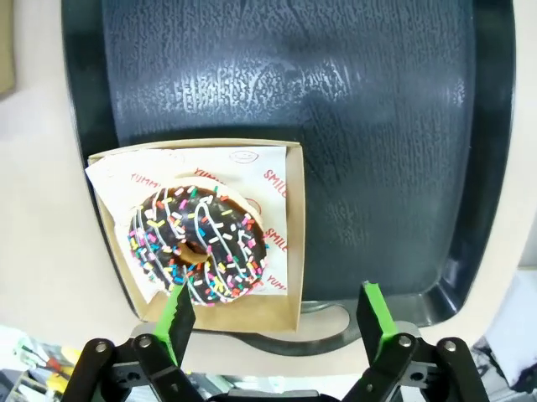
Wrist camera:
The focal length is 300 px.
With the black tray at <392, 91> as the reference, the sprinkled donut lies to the left in the picture.
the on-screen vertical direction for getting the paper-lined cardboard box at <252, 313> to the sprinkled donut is up
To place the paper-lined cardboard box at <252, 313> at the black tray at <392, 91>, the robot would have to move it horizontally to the right in the image.
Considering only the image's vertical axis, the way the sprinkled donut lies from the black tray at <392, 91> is down.
